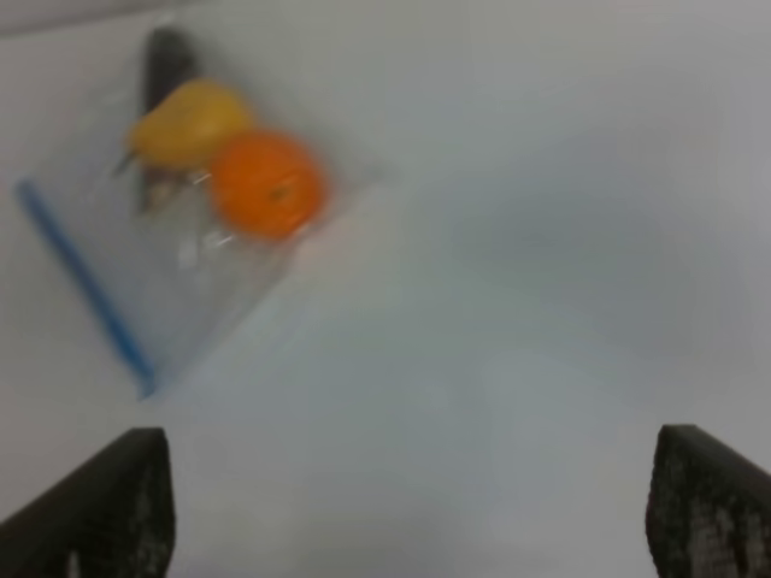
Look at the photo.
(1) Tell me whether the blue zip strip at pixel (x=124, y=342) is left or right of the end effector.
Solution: left
